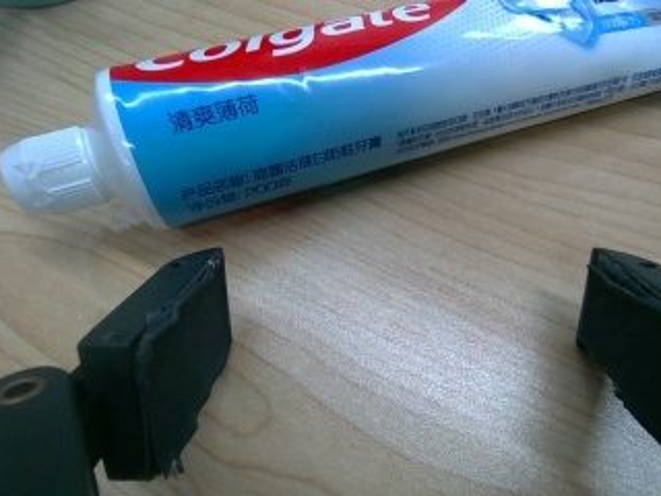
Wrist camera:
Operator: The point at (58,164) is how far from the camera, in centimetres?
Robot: 9.8 centimetres.
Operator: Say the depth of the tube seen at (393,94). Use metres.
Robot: 0.102 metres.
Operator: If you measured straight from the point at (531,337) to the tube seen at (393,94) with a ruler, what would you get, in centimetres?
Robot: 6.5 centimetres.
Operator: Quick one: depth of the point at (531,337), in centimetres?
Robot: 10.1 centimetres.
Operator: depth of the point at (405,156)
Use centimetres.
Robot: 11.3 centimetres.
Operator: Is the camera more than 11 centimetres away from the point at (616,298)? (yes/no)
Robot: No.
